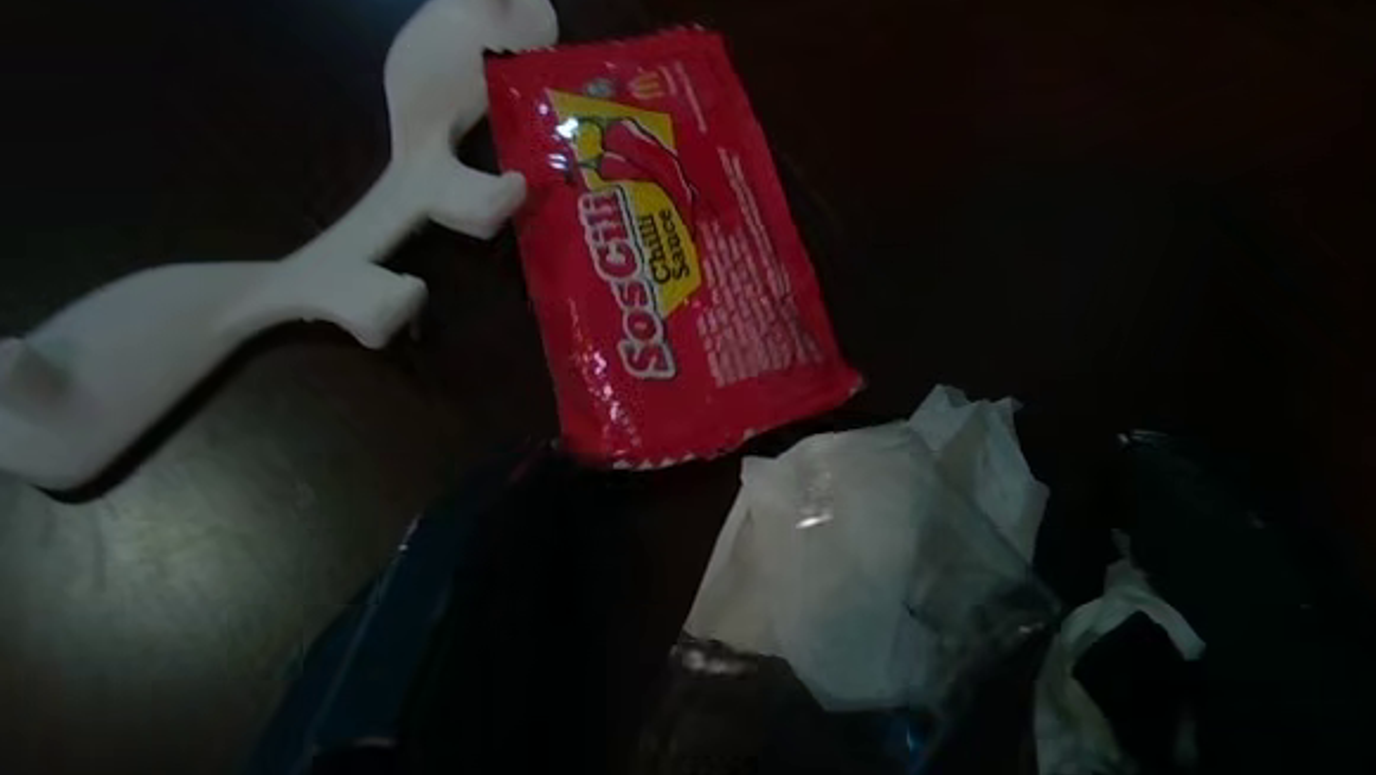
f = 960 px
Query: Is it accurate to tell a viewer of this photo that the red chili sauce sachet at (666, 247) sits on the left side of the crumpled white tissue wad?
Result: Yes.
Query: Hauling the red chili sauce sachet at (666, 247) over to the crumpled white tissue wad, which side of the red chili sauce sachet at (666, 247) is the trailing side, right or left?
Result: Left.
Query: Which of the red chili sauce sachet at (666, 247) or the crumpled white tissue wad sits with a smaller gap to the image's lower border?
Result: The crumpled white tissue wad.
